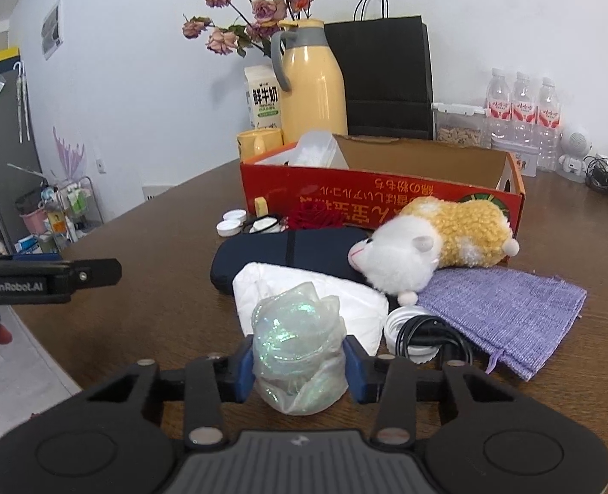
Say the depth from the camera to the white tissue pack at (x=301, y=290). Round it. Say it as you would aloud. Fourteen centimetres.
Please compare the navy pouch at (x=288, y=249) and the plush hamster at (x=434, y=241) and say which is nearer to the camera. The plush hamster.
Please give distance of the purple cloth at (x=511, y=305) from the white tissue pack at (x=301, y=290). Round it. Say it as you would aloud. Fifteen centimetres.
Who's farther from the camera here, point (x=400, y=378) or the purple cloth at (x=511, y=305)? The purple cloth at (x=511, y=305).
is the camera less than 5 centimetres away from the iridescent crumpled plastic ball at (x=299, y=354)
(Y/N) N.
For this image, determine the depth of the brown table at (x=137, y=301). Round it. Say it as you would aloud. Twenty-seven centimetres.
